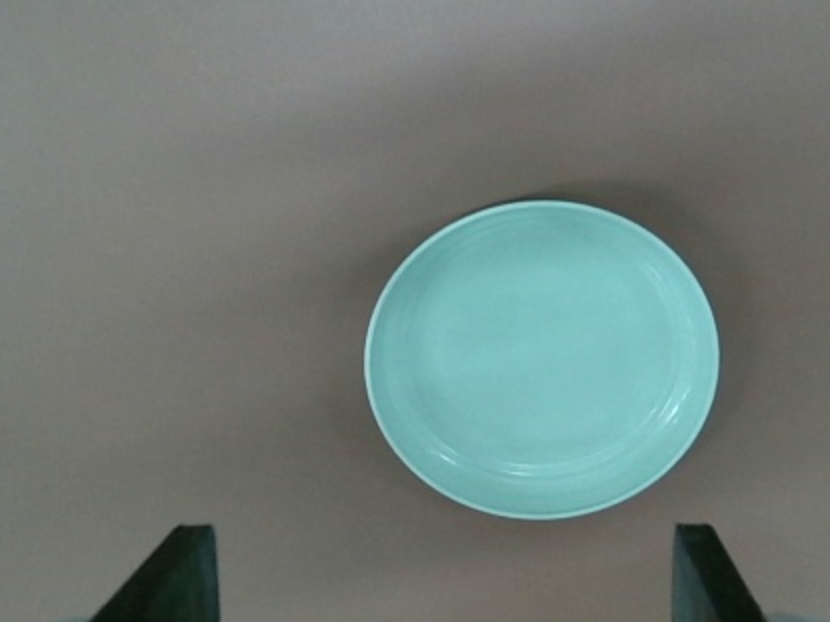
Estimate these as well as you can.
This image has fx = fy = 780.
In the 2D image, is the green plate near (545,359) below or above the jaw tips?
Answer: above
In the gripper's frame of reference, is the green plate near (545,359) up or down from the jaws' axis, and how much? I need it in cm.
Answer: down by 2.7 centimeters
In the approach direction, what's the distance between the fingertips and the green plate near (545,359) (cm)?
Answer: around 28.7 centimeters
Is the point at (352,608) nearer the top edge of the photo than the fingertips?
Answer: no
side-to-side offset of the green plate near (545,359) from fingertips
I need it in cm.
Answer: right by 3.8 centimeters
